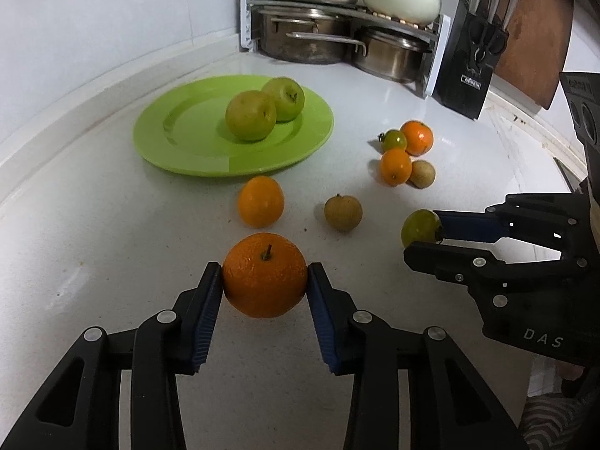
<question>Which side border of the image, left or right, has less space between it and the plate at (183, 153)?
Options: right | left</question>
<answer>left</answer>
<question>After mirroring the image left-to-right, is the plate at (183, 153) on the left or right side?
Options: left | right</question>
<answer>right</answer>
